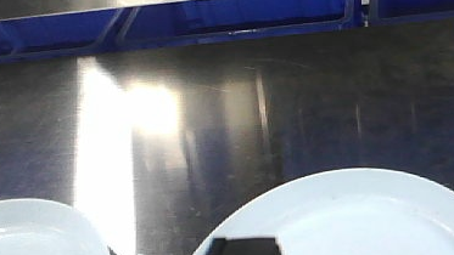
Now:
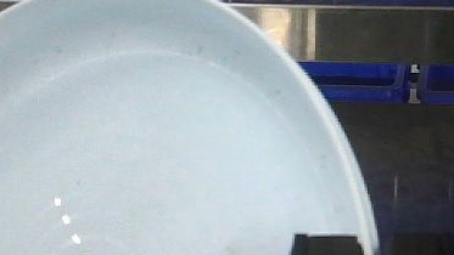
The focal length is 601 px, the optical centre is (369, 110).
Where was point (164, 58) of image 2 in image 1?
out of view
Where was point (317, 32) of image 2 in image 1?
out of view
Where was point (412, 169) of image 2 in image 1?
[359, 97]
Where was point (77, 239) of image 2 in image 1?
out of view
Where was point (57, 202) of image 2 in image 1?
out of view
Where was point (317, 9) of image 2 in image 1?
out of view
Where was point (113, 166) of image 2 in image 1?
out of view
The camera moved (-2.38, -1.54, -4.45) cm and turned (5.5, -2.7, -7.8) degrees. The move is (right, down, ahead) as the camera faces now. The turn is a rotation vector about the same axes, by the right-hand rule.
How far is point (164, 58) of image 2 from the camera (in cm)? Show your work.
Match in image 1: out of view, so can't triangulate
Depth by eye ≈ 17.1 cm
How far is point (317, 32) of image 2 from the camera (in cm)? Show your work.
Match in image 1: out of view, so can't triangulate
Depth by eye ≈ 56.9 cm
